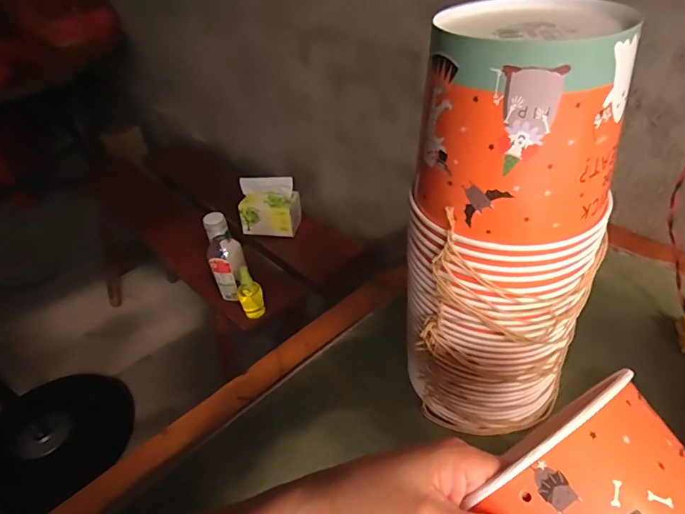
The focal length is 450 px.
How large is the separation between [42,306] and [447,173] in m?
1.616

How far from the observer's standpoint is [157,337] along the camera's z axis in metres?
1.502

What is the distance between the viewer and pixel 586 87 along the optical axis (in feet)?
0.850

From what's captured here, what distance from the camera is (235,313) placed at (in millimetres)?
937

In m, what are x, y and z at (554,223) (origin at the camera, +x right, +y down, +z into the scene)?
(0.149, -0.024, 0.306)

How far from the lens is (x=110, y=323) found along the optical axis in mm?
1546

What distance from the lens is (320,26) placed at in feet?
3.352

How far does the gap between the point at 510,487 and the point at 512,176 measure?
18.5 centimetres

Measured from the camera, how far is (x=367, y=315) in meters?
0.613

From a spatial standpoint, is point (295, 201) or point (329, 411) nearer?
point (329, 411)

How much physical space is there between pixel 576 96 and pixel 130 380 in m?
1.513

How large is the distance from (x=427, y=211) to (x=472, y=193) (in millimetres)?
46

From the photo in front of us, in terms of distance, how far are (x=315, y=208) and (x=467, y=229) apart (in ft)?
3.702

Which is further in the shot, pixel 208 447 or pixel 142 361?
pixel 142 361

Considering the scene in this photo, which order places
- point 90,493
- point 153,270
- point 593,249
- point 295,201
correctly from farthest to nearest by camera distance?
1. point 153,270
2. point 295,201
3. point 90,493
4. point 593,249

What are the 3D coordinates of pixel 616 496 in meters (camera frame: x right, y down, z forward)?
(0.132, 0.115, 0.209)

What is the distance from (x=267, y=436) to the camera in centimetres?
48.8

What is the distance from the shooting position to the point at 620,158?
0.676 m

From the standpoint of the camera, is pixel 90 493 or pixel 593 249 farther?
pixel 90 493

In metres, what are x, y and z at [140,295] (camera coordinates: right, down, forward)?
(-0.719, 0.139, 1.632)

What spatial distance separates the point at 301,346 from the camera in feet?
1.935

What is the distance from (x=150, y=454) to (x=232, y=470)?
9.6 centimetres

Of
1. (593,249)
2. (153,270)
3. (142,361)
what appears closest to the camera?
(593,249)
